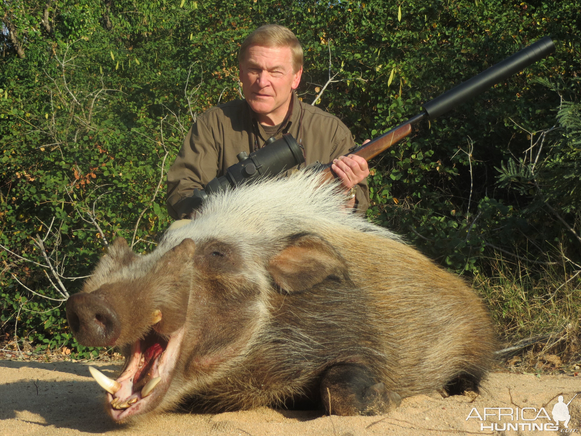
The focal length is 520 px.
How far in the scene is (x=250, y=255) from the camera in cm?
254

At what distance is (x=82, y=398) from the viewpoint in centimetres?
303

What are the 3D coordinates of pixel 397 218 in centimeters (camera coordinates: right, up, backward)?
(120, -1, -579)

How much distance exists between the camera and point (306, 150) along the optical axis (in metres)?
3.99

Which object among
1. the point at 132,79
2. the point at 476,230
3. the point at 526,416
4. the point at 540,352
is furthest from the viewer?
the point at 132,79

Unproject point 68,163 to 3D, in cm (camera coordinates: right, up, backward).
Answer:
(-245, 60, -570)

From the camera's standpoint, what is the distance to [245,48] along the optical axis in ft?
13.0

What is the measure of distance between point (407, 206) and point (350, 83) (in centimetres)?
160

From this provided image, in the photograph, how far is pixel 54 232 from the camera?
592 cm

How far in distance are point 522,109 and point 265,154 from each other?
3.51m

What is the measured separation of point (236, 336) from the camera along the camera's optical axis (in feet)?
7.77

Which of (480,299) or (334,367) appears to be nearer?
(334,367)

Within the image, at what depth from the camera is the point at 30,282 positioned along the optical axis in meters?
5.99

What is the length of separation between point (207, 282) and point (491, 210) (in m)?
3.49

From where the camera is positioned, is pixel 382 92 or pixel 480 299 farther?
pixel 382 92

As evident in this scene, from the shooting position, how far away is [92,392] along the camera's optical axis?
10.6 feet

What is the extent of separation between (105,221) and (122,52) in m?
6.25

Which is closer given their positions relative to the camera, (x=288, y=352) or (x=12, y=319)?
(x=288, y=352)

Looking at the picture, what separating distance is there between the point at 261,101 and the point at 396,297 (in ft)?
5.99

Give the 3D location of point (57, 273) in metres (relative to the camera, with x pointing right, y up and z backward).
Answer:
(-2.57, -0.61, -5.69)

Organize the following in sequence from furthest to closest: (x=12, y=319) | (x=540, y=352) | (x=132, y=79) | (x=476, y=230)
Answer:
(x=132, y=79), (x=12, y=319), (x=476, y=230), (x=540, y=352)

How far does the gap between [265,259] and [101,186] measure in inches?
125

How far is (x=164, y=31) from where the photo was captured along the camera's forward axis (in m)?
10.9
